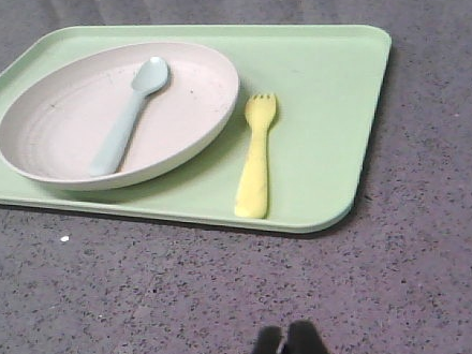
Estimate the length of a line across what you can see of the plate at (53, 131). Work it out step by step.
True size ≈ 19.2 cm
Edges: (2, 158), (237, 76)
Size in pixels = √((237 − 2)² + (158 − 76)²) = 249 px
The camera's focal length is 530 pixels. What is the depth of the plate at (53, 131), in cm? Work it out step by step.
Distance = focal length × true size / size in pixels = 530 × 19.2 / 249 = 40.9 cm
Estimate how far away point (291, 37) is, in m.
0.527
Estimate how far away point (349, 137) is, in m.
0.405
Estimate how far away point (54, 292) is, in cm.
33.6
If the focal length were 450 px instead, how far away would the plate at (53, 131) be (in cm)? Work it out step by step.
Distance = focal length × true size / size in pixels = 450 × 19.2 / 249 = 34.7 cm
